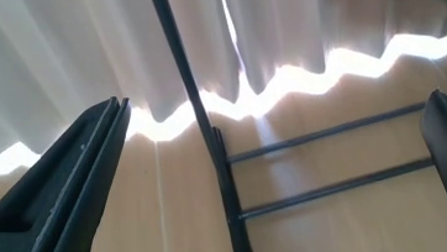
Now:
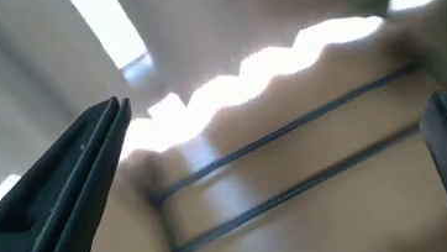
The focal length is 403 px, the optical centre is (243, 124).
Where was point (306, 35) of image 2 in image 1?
[388, 42]
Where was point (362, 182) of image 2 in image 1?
[421, 187]
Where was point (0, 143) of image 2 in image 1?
[95, 82]
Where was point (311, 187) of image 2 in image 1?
[370, 182]
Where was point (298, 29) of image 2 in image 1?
[381, 34]
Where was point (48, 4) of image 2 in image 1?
out of view
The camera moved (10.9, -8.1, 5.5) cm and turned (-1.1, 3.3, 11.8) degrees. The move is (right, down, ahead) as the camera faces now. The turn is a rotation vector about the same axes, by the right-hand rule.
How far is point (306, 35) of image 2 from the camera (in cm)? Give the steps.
Match in image 1: (388, 42)
Lens distortion: small
Corrected for the turn = (388, 42) rotated by (1.1, -3.3, -11.8) degrees = (343, 10)
Shift in x = 343 - 306 = 37 px
Pixels from centre = 343 - 243 = 100 px
Depth = (focal length * move right - pixels from centre * move ahead) / shift = (403 * 10.9 - 100 * 5.5) / 37 = (4392.7 - 550) / 37 = 3842.7 / 37 = 103.9 cm
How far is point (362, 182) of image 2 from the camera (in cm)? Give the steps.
Match in image 1: (421, 187)
Lens distortion: small
Corrected for the turn = (421, 187) rotated by (1.1, -3.3, -11.8) degrees = (402, 143)
Shift in x = 402 - 362 = 40 px
Pixels from centre = 402 - 243 = 159 px
Depth = (focal length * move right - pixels from centre * move ahead) / shift = (403 * 10.9 - 159 * 5.5) / 40 = (4392.7 - 874.5) / 40 = 3518.2 / 40 = 88.0 cm
